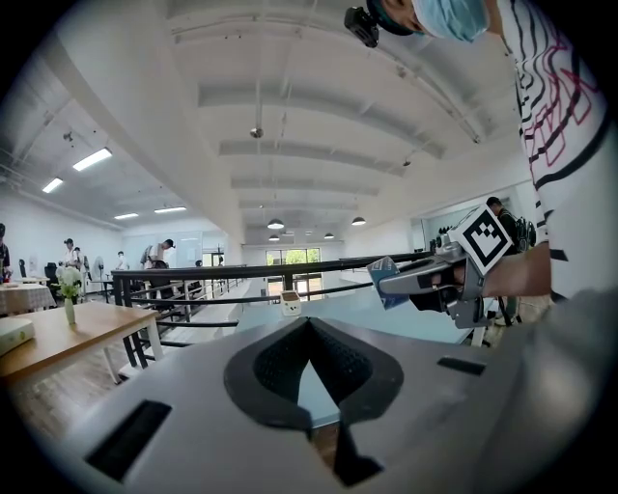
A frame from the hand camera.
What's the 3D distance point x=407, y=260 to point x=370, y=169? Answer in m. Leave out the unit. 3.75
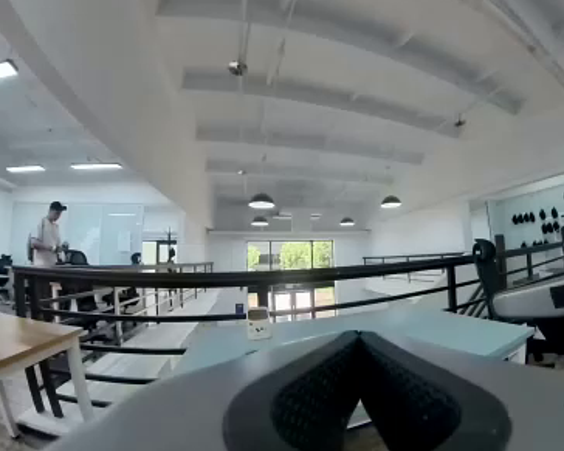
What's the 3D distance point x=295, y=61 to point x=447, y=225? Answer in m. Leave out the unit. 4.95
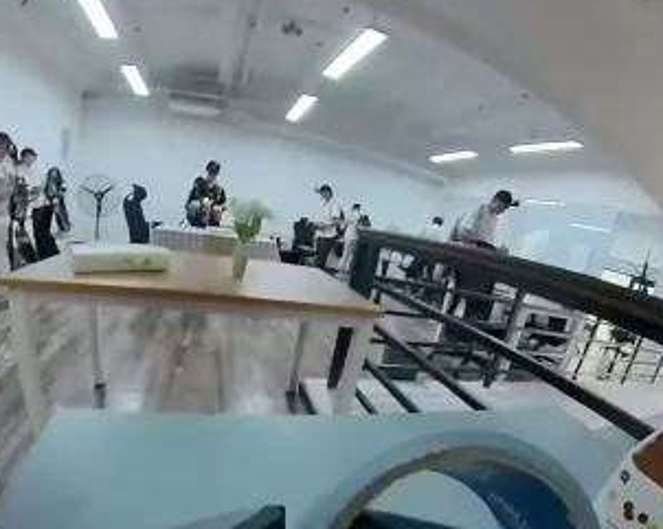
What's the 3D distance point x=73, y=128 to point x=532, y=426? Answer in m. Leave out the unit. 7.10
